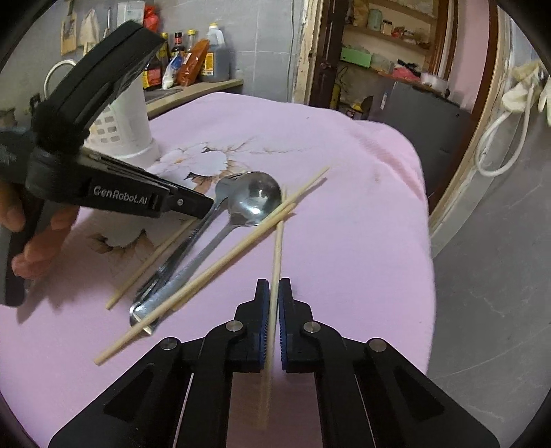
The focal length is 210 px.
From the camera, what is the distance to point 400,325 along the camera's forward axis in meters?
0.109

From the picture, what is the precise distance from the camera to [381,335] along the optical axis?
0.348 feet

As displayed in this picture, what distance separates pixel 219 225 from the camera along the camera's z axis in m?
0.164

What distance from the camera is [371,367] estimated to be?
5.2 centimetres

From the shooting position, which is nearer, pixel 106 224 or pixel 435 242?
pixel 106 224

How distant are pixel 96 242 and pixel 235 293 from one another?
0.421 feet

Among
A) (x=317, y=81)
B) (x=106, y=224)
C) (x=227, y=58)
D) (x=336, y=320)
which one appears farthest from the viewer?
(x=317, y=81)

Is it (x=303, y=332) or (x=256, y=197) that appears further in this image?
(x=256, y=197)

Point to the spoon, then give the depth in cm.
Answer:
(255,196), 16.3 cm

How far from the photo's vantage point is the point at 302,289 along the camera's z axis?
0.419 ft

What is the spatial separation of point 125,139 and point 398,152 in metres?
0.364

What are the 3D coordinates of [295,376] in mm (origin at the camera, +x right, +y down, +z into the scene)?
(12, 77, 92)

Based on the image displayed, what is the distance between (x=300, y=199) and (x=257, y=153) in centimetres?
9.3

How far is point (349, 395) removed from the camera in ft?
0.131

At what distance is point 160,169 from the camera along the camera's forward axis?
0.685ft

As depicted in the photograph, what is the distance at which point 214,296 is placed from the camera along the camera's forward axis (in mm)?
123

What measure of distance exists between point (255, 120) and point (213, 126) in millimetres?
68

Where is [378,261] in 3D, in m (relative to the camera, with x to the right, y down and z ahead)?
(0.078, 0.023, 0.143)

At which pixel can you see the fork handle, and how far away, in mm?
(176, 260), 139 mm
